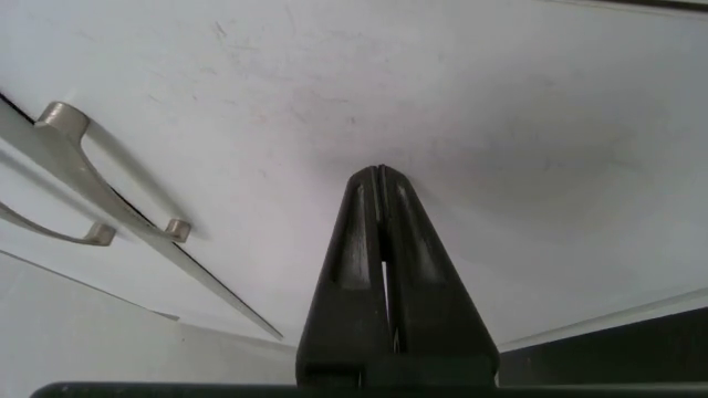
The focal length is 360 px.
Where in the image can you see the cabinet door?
[498,100]

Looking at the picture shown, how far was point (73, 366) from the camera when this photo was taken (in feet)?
2.330
